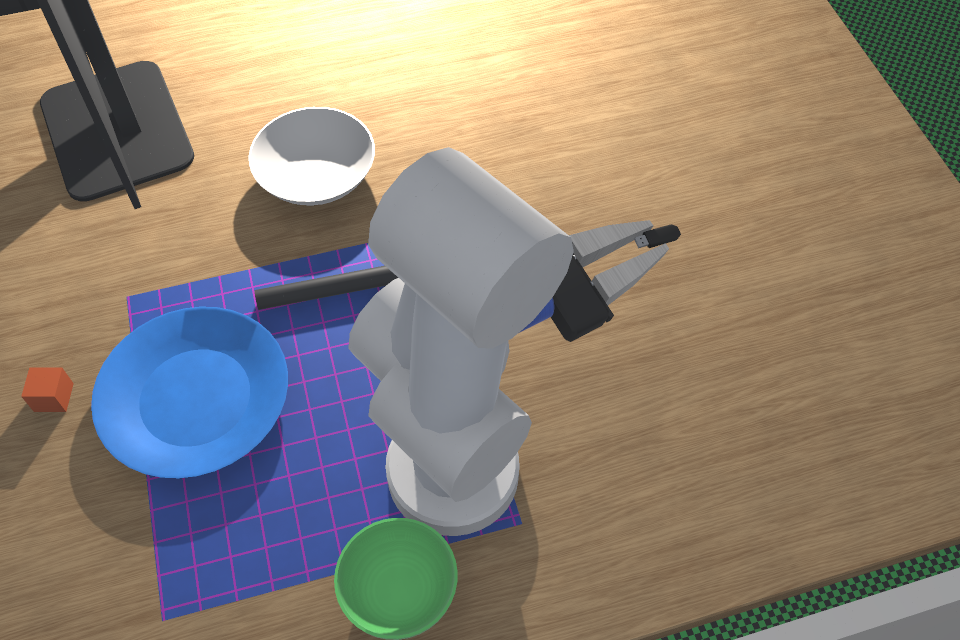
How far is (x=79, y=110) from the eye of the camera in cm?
138.6

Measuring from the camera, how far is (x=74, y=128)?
4.489 ft

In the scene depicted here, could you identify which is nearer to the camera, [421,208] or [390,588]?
[421,208]

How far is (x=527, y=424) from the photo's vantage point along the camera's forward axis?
0.98m

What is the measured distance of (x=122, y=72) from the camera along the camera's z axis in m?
1.43

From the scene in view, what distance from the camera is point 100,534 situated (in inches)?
42.08

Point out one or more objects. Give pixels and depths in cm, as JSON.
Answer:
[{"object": "bowl", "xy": [312, 155], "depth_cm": 134.9}]

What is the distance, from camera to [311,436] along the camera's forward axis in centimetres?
113.0

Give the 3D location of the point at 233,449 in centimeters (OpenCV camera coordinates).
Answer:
(-27.1, 14.3, 110.3)

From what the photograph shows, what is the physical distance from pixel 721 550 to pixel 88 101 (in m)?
0.79

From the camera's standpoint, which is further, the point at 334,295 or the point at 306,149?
the point at 306,149

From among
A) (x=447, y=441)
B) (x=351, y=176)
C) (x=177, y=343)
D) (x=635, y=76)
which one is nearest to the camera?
(x=447, y=441)

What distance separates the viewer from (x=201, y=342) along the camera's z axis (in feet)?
3.90

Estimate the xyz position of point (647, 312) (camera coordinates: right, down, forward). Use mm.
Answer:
(204, -9, 1218)

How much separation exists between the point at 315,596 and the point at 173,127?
2.261 ft

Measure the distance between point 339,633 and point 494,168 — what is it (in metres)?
0.64

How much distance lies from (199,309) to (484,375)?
18.62 inches

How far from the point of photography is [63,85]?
1412mm
